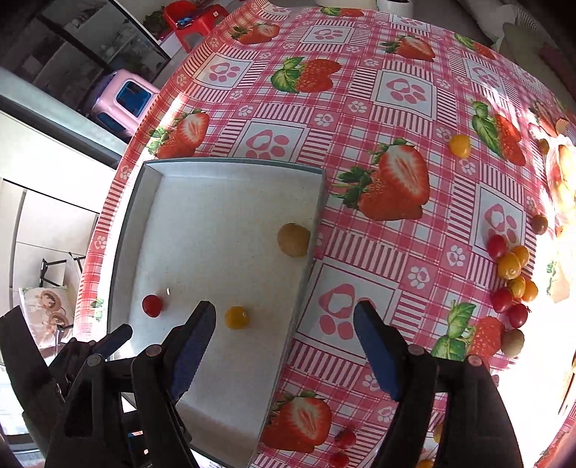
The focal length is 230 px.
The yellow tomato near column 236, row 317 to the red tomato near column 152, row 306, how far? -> 9.9 cm
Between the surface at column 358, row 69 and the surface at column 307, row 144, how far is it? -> 13.7 cm
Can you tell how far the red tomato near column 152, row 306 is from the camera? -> 19.3 cm
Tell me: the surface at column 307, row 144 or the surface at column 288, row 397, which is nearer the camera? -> The surface at column 288, row 397
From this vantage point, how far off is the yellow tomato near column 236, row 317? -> 17.1 cm
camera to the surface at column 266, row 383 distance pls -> 16.8 cm
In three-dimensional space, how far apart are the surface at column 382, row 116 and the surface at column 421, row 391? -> 23.3 cm
